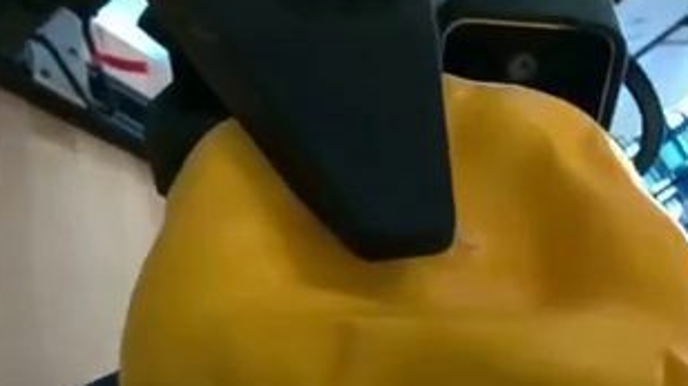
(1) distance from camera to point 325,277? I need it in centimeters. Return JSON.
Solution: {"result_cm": 8.3}
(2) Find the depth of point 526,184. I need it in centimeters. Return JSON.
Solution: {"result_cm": 8.9}
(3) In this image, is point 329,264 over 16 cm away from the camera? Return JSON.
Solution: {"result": false}
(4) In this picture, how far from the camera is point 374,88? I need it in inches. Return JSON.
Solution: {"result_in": 3.6}
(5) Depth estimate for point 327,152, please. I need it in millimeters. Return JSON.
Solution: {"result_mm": 86}
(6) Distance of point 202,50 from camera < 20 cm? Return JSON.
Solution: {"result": true}
